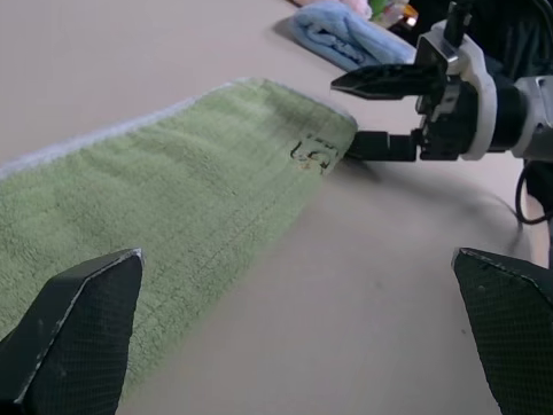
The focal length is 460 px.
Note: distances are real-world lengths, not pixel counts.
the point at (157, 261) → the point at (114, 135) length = 4 inches
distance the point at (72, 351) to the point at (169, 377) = 5 inches
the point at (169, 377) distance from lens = 7 inches
